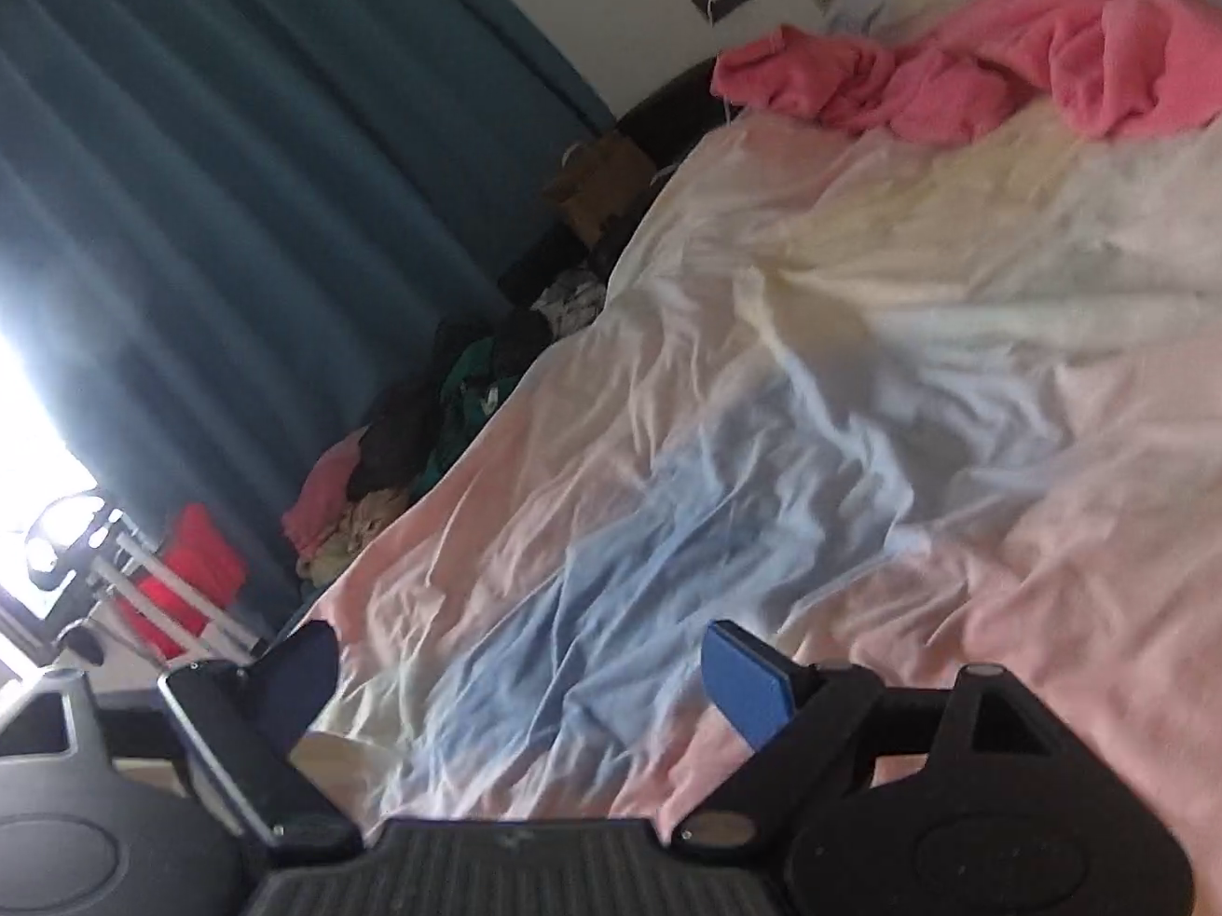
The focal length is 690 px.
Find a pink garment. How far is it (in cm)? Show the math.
Location: (318, 508)
Endpoints: (293, 545), (360, 439)
Apparent size = √((360 − 293)² + (545 − 439)²) = 125 px
Real size ≈ 29.5 cm
Distance = focal length × real size ÷ apparent size = 690 × 29.5 ÷ 125 = 162.8 cm
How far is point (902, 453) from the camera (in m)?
0.36
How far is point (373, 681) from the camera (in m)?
0.62
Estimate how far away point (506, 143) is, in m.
1.80
